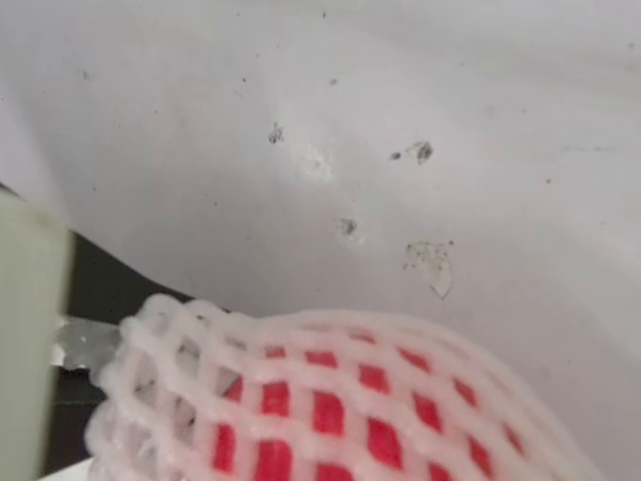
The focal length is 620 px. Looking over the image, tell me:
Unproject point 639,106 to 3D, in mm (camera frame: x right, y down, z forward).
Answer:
(62, -24, 122)

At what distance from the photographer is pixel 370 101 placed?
5.85 inches

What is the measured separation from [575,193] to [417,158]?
3.5cm

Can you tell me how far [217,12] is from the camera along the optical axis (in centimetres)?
17.2

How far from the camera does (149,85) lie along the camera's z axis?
0.593 ft

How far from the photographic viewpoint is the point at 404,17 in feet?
0.482

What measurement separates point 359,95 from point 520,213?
0.047 meters

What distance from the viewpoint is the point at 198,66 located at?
0.173m

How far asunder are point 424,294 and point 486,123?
1.45 inches

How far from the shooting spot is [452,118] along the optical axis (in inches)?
5.47

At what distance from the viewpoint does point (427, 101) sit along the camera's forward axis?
0.142 metres

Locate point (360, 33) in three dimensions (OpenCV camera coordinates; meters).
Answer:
(0.010, -0.045, 0.152)

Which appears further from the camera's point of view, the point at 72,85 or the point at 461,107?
the point at 72,85

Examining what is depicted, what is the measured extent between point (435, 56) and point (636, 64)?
4.1 cm

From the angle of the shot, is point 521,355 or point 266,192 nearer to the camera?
point 521,355

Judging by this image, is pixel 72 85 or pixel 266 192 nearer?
pixel 266 192

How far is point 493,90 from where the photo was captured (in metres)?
0.135
